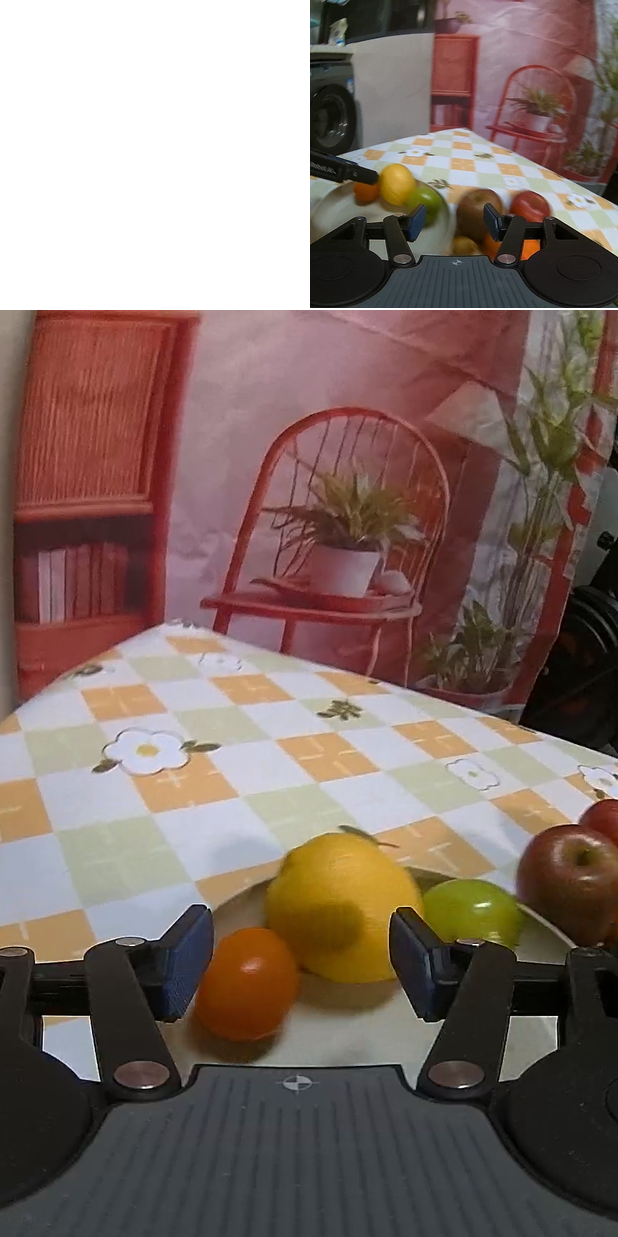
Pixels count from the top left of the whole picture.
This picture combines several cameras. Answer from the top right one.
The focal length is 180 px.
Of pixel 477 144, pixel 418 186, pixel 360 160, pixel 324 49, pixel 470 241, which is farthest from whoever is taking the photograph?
pixel 324 49

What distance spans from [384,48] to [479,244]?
1.326 meters

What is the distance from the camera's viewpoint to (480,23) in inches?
26.72

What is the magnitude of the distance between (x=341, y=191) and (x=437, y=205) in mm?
169

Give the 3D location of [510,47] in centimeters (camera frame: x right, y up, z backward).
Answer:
(22.9, 52.0, -72.5)

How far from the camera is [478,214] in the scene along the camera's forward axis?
0.659 ft

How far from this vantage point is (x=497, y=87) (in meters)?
0.815

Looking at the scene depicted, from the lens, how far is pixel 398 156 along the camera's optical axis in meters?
0.423

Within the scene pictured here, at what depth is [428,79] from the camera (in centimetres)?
109.5

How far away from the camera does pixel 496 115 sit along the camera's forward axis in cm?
87.6

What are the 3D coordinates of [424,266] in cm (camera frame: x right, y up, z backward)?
(-1.4, -4.1, -5.4)

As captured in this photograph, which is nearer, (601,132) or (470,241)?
(470,241)

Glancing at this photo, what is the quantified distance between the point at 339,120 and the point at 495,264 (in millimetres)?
1340

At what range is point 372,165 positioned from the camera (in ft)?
1.207

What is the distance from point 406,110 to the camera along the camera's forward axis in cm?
119.2

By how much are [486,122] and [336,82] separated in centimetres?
99.8

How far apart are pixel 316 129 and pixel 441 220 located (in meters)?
1.209

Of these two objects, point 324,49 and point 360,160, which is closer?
point 360,160

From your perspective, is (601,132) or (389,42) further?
(389,42)

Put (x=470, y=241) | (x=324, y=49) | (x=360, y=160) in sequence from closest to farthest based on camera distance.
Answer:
(x=470, y=241)
(x=360, y=160)
(x=324, y=49)

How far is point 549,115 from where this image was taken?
85.6cm

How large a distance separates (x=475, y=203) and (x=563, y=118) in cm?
88.2

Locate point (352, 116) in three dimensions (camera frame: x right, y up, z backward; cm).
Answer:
(-79.4, 28.4, -106.9)
